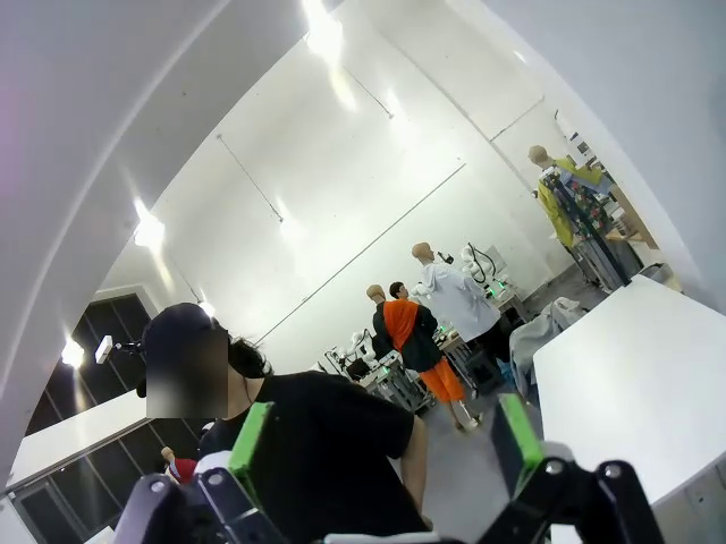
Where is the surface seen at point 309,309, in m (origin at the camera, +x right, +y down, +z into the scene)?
(-0.793, 0.407, 5.923)

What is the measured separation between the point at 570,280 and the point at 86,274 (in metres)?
5.504

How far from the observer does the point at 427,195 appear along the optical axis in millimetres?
5660

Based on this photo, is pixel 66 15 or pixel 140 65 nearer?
pixel 66 15

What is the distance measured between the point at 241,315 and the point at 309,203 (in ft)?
6.615

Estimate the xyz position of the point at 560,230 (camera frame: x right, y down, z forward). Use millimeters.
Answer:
(1693, -442, 3212)

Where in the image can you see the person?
(319, 442)

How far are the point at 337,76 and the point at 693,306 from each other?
5.934m

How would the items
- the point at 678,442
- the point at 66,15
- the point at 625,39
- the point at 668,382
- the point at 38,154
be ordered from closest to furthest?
the point at 678,442 < the point at 668,382 < the point at 66,15 < the point at 625,39 < the point at 38,154

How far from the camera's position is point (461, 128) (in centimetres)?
560.1

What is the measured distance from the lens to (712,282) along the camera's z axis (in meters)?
1.032

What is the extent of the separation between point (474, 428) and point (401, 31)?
5682mm

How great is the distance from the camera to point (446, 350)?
4039 mm

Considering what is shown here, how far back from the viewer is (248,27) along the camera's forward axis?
146.1 centimetres

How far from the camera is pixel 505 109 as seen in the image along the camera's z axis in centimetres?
551.0

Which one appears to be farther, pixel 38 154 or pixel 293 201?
pixel 293 201

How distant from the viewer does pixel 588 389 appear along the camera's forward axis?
102.9 centimetres

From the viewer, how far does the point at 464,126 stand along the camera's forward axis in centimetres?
559.2
